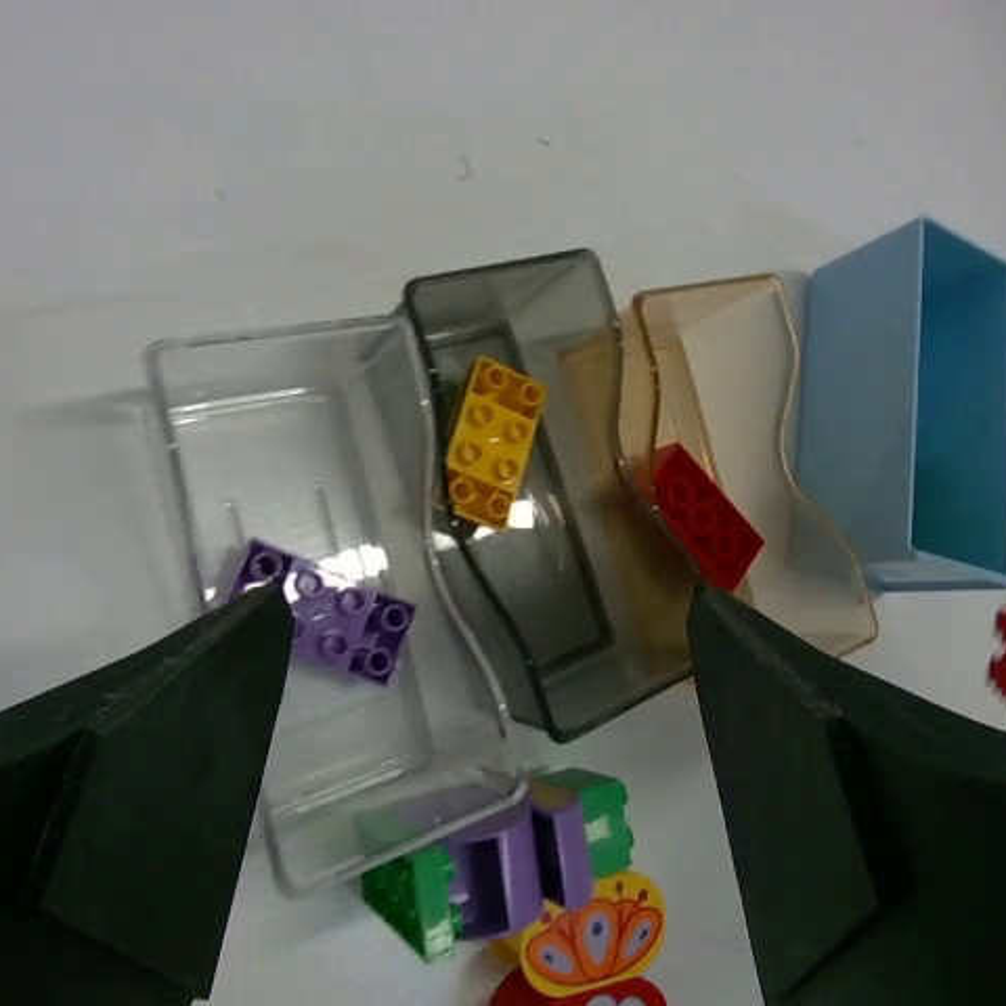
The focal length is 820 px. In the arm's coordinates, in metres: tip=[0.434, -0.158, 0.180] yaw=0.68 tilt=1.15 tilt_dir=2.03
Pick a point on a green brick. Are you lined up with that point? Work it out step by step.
Green brick: at (405, 891)
Spot straight below the gripper: (305, 648)
Offset right in the picture ≈ 0.029 m
Offset up in the picture ≈ -0.075 m
Picture right, in the arm's axes = (cos(yaw), sin(yaw)) = (cos(0.68), sin(0.68)) = (0.778, 0.629)
Picture up, in the arm's axes = (-sin(yaw), cos(yaw)) = (-0.629, 0.778)
Move = offset right * picture right + offset up * picture up = 0.029 * (0.778, 0.629) + (-0.075) * (-0.629, 0.778) = (0.070, -0.040) m
New position = tip + move = (0.434, -0.158) + (0.070, -0.040) = (0.504, -0.198) m
Length of the move = sqrt(0.070^2 + (-0.040)^2) = 0.081 m
Lined up (within 0.02 m)? 0.081 >= 0.02, so no
